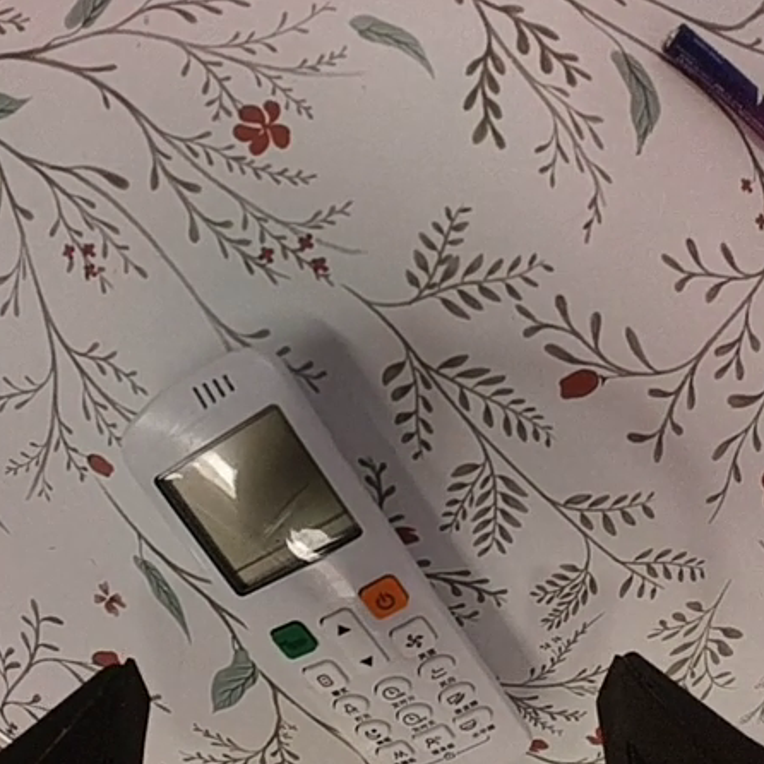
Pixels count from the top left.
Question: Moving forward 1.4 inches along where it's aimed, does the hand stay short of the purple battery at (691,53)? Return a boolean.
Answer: True

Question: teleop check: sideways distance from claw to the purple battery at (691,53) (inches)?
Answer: right 3.3

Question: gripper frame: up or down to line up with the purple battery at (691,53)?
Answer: up

